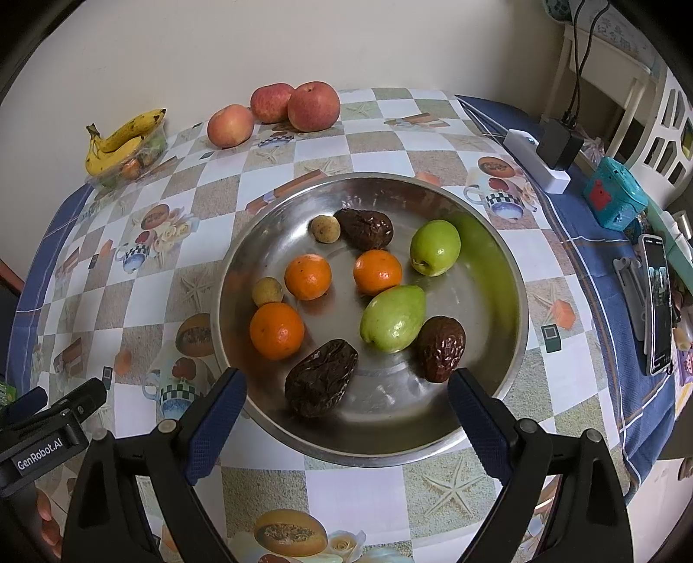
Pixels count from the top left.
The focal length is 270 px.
Distance of the metal bowl at (x=498, y=243) from the lens? Tell me briefly. It's about 18.2cm away.
Has the surface at (x=325, y=370) got more than 30cm of space between it and the camera? (Y/N) N
What depth does the camera see the surface at (x=458, y=151) at? Tell me briefly. Its depth is about 26.6cm.
how far is the surface at (x=218, y=156) from the surface at (x=325, y=370) in real life
Tell me briefly. It comes to 33.4cm.
I'd like the distance from the camera to the surface at (x=502, y=267). Tell me briefly. It's 17.9cm away.
Work out how far the surface at (x=218, y=156) is from the camera's viewpoint. Tell me briefly. Estimated at 30.9cm.
How far into the scene is the surface at (x=424, y=171), counting from the camera? Tell me briefly. Looks like 25.6cm.
Is the surface at (x=225, y=389) nearer to the camera than the surface at (x=145, y=222), or the other way round? Tell me briefly. Pretty sure it's the surface at (x=225, y=389).
